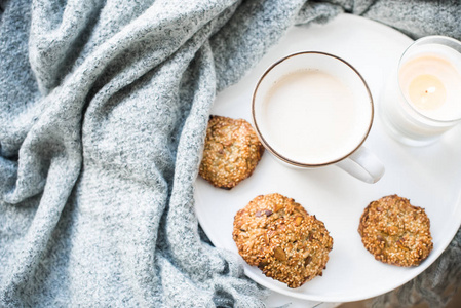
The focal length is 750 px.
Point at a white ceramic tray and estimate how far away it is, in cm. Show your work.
Pixel: (337, 185)
Opposite edges: (339, 16), (347, 300)
Span in the image = sqrt((347 - 339)**2 + (300 - 16)**2) = 284 px
Real span ~ 23.4 cm
Depth = focal length * real span / span in the image = 750 * 23.4 / 284 = 61.8 cm
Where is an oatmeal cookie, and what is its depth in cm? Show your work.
Pixel: (281, 239)
Opposite edges: (239, 210), (323, 268)
Span in the image = sqrt((323 - 239)**2 + (268 - 210)**2) = 102 px
Real span ~ 8.0 cm
Depth = focal length * real span / span in the image = 750 * 8.0 / 102 = 58.8 cm
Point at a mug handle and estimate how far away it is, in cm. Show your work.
Pixel: (362, 165)
Opposite edges: (337, 162), (383, 171)
Span in the image = sqrt((383 - 337)**2 + (171 - 162)**2) = 47 px
Real span ~ 3.6 cm
Depth = focal length * real span / span in the image = 750 * 3.6 / 47 = 57.4 cm
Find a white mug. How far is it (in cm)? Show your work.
Pixel: (316, 114)
Opposite edges: (267, 69), (381, 176)
Span in the image = sqrt((381 - 267)**2 + (176 - 69)**2) = 156 px
Real span ~ 12.4 cm
Depth = focal length * real span / span in the image = 750 * 12.4 / 156 = 59.6 cm
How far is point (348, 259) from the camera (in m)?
0.616
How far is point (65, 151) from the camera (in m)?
0.628
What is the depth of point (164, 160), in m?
0.611
